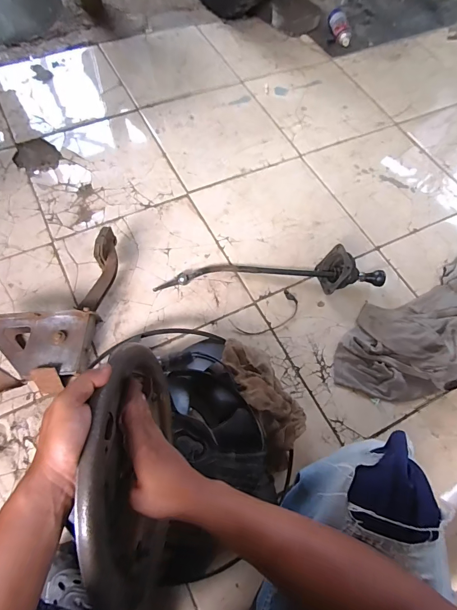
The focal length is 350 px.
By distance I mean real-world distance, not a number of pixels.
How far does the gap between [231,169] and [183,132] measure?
0.664 ft

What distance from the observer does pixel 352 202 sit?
106.7cm

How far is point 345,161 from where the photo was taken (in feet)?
3.746

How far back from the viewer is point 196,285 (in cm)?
89.9

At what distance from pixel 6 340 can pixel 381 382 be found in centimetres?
83.7

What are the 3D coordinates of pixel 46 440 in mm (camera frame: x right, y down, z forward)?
(-159, 118, 297)

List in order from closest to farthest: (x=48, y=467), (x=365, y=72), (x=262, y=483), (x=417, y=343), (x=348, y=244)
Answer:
(x=48, y=467) → (x=262, y=483) → (x=417, y=343) → (x=348, y=244) → (x=365, y=72)

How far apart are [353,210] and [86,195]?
769 millimetres

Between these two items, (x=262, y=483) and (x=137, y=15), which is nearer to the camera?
(x=262, y=483)

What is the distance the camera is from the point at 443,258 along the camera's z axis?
995 mm

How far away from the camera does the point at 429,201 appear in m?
1.091

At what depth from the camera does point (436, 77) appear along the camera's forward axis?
4.415 ft

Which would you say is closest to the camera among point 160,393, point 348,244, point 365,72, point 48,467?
point 48,467

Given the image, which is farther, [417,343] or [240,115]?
[240,115]

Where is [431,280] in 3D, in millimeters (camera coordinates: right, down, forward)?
(544, -64, 969)

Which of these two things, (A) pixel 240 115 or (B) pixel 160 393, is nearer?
(B) pixel 160 393

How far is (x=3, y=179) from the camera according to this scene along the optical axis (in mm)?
995

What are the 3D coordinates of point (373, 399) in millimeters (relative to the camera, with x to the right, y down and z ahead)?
(328, 217, 801)

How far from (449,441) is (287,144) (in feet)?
3.073

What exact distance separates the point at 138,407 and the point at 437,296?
82.7 cm

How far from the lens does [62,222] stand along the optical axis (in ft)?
3.131

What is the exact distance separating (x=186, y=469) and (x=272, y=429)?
13.65 inches

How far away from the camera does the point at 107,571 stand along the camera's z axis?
0.320 m
